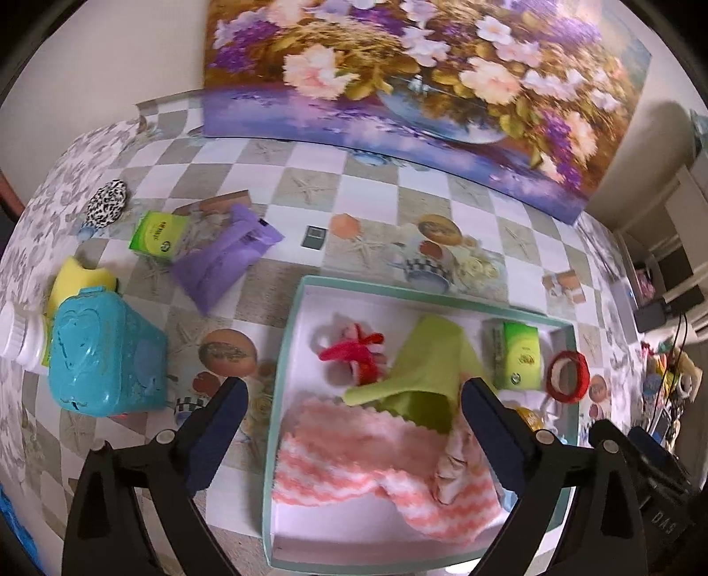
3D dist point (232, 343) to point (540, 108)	441 mm
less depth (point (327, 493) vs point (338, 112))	point (327, 493)
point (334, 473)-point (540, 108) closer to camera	point (334, 473)
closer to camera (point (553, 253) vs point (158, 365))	point (158, 365)
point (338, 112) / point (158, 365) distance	327 mm
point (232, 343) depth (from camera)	209 mm
